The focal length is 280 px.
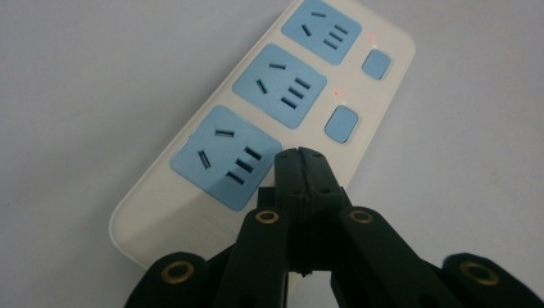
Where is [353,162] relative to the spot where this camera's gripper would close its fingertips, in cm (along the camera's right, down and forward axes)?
(2.6, -0.4, 0.9)

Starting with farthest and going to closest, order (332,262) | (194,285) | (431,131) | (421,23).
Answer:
(421,23)
(431,131)
(332,262)
(194,285)

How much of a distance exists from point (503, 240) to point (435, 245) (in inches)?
1.71

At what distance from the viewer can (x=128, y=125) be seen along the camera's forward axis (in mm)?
142

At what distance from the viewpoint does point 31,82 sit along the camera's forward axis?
140 mm

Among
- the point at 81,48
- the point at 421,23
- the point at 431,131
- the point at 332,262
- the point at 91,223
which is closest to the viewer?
the point at 332,262

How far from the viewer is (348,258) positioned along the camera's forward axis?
0.07 meters

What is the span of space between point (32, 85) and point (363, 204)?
182 millimetres

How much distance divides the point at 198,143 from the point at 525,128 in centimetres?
21.2

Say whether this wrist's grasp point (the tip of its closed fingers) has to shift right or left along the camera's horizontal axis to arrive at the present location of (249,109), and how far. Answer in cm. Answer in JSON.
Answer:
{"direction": "left", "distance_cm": 1.9}

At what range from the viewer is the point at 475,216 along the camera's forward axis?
6.22 inches

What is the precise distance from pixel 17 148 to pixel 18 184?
0.02 m

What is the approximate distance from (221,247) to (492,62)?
0.740ft

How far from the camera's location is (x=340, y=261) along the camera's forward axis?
72 mm

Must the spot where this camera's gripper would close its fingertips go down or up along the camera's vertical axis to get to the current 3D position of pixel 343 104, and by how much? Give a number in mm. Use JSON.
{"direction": "up", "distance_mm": 31}

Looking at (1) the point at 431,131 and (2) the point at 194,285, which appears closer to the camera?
(2) the point at 194,285

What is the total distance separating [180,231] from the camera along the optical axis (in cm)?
10.1

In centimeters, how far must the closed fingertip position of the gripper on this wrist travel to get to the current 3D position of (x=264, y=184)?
1.3

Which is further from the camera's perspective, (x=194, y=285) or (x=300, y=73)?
(x=300, y=73)

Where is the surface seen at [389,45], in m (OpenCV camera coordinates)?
(0.063, -0.058, 0.149)

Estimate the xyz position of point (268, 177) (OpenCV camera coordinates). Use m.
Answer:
(-0.001, 0.009, 0.113)

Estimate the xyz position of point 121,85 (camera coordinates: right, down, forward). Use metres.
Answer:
(-0.080, -0.037, 0.148)

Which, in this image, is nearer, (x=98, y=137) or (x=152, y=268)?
(x=152, y=268)

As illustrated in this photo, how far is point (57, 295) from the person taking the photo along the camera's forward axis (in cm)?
11.4

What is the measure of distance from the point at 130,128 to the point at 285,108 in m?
0.08

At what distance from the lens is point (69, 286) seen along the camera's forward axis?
116mm

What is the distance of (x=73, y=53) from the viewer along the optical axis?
0.489ft
